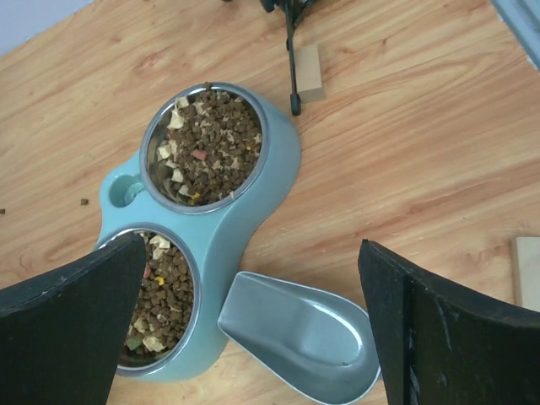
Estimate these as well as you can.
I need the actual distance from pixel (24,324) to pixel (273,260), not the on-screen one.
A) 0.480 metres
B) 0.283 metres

B

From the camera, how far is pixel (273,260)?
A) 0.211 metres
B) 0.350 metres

B

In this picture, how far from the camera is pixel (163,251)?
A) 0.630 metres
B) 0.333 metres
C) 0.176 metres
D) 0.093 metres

B

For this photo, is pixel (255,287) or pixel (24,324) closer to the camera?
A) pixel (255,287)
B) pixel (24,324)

B

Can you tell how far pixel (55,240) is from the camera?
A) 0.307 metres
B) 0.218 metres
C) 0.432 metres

C

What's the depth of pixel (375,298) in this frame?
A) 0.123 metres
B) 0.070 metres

A

